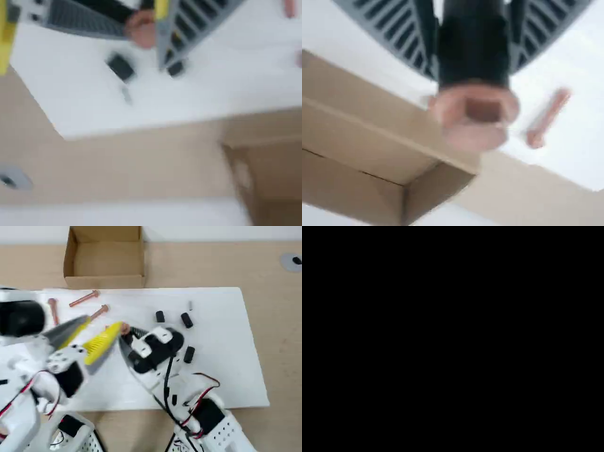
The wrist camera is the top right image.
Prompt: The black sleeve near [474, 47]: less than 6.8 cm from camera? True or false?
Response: false

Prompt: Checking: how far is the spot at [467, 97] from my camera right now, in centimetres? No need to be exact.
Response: I'd say 10 cm.

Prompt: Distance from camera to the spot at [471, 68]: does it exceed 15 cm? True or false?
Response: false

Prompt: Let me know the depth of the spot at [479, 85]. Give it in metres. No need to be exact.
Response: Somewhere near 0.10 m.

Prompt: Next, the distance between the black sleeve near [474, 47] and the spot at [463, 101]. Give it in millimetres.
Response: approx 28 mm

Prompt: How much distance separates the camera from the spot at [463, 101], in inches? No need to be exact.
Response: 4 in.

